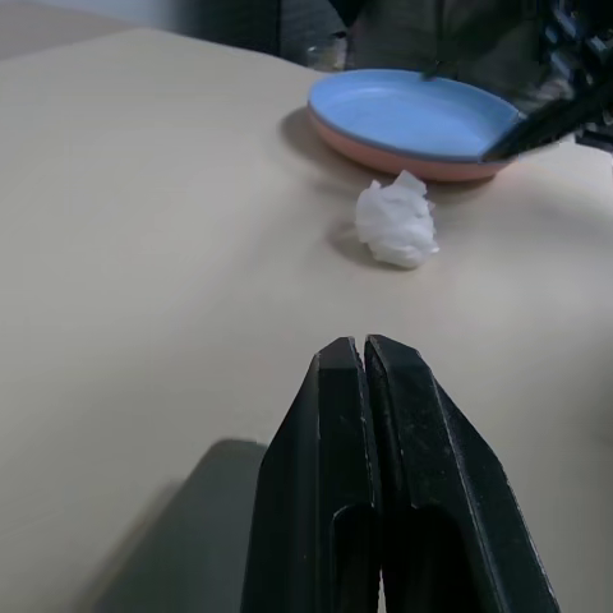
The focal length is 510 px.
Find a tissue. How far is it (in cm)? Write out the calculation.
Pixel: (395, 222)
Opposite edges: (384, 188), (410, 267)
Span in pixels = sqrt((410 - 384)^2 + (267 - 188)^2) = 83 px
Actual span: about 4.8 cm
Distance from the camera = focal length * actual span / span in pixels = 510 * 4.8 / 83 = 29.5 cm
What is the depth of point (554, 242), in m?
0.35
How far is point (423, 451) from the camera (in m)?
0.06
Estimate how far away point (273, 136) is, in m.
0.43
